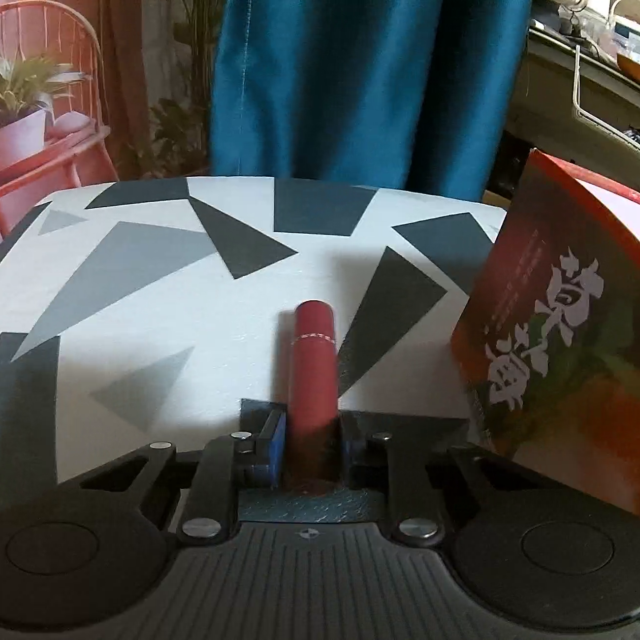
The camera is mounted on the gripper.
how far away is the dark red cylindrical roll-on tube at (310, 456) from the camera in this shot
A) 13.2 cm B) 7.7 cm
A
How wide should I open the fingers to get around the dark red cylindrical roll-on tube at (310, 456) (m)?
0.020 m
